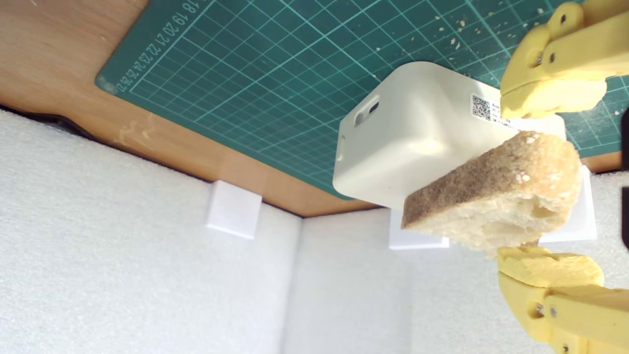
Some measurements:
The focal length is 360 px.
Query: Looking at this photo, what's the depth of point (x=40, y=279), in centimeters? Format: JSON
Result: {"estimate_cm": 36.2}
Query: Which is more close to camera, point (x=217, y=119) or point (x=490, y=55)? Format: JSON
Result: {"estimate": "point (x=490, y=55)"}
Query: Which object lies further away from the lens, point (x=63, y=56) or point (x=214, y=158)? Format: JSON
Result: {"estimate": "point (x=214, y=158)"}
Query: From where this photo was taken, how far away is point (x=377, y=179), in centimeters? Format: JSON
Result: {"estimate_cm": 25.8}
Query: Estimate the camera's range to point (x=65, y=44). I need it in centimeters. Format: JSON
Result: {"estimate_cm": 27.1}
